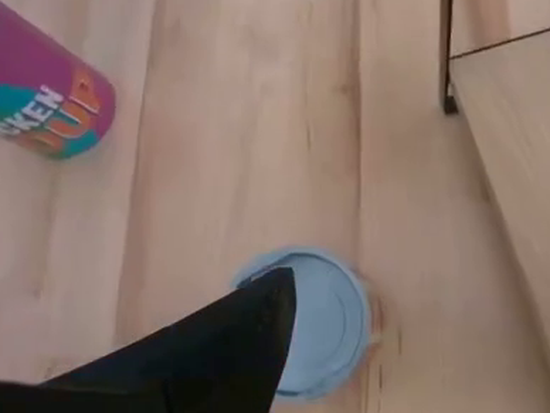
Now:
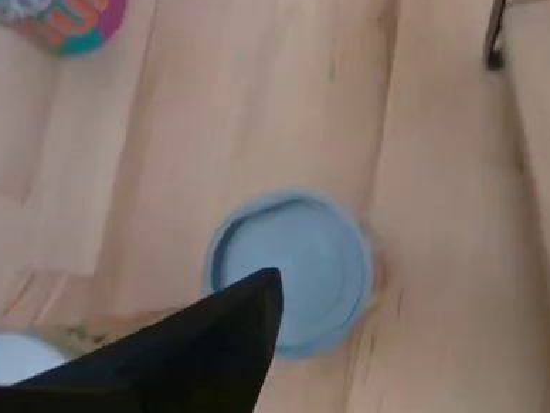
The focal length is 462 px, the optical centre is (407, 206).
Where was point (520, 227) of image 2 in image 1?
[498, 250]
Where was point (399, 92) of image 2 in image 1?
[371, 147]
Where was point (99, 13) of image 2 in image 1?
[93, 116]
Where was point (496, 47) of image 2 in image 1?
[449, 94]
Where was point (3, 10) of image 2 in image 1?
[9, 126]
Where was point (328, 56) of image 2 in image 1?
[303, 123]
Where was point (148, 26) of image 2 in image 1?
[137, 120]
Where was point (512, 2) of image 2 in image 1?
[455, 55]
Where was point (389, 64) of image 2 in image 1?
[358, 123]
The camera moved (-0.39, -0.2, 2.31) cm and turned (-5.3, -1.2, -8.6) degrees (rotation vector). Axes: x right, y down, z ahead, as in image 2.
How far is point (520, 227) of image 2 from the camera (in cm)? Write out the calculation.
Same point in image 1: (498, 250)
Lens distortion: small
With the camera's turn undone = (498, 250) rotated by (5.3, 1.2, 8.6) degrees = (503, 221)
Disparity in x = 503 − 520 = -17 px
Pixels from centre = 503 − 407 = 96 px
Depth = (focal length × move right − pixels from centre × move ahead) / disparity = (462 × (-0.39) − 96 × 2.31) / (-17) = (-180.18 − 221.76) / (-17) = -401.94 / (-17) = 23.6 cm
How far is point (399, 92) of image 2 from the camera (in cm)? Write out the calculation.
Same point in image 1: (371, 147)
Lens distortion: small
With the camera's turn undone = (371, 147) rotated by (5.3, 1.2, 8.6) degrees = (393, 99)
Disparity in y = 99 − 92 = 7 px, too small to triangulate
Depth by eye ≈ 24.2 cm
